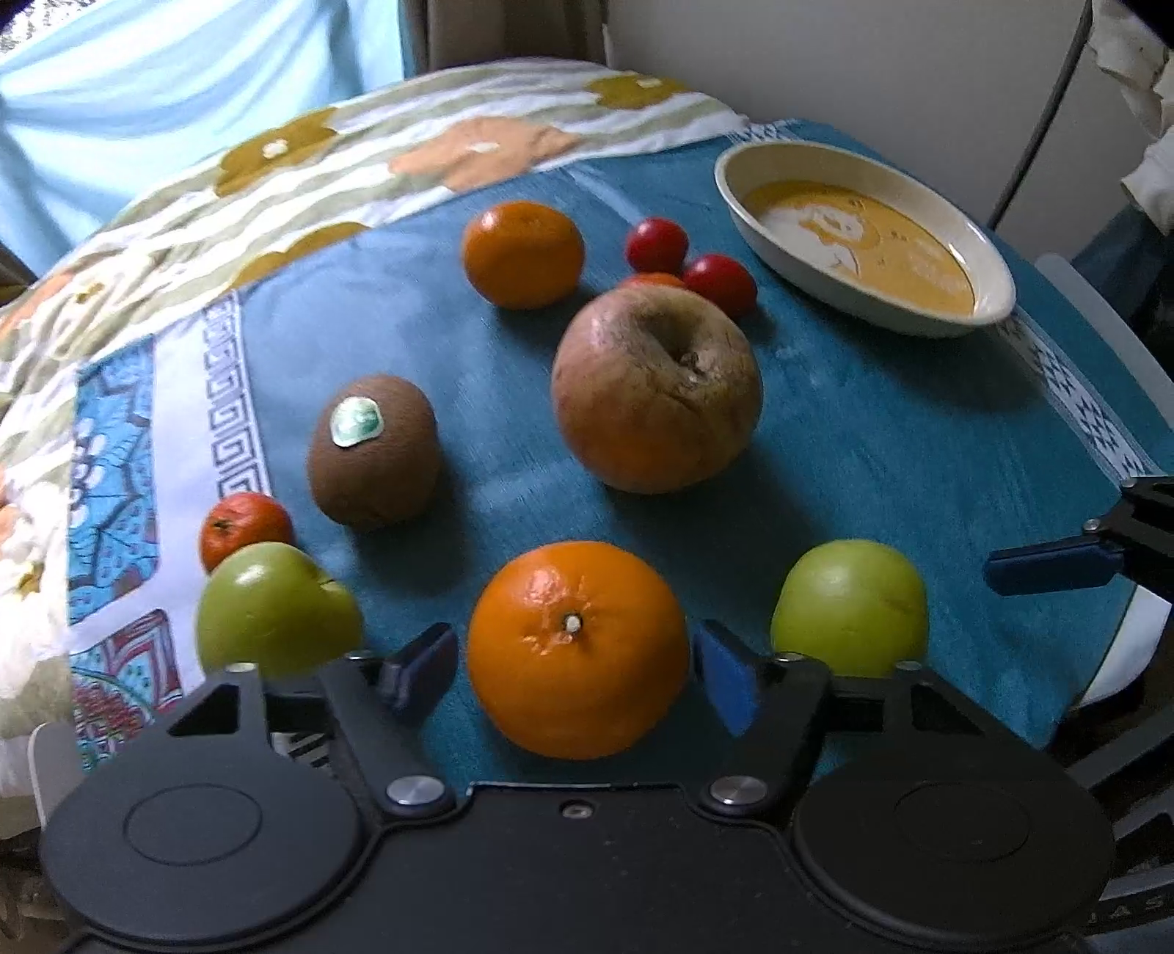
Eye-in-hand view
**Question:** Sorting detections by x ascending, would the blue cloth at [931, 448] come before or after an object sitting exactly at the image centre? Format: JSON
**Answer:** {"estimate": "after"}

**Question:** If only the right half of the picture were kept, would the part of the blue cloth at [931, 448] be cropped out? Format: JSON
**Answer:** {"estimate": "no"}

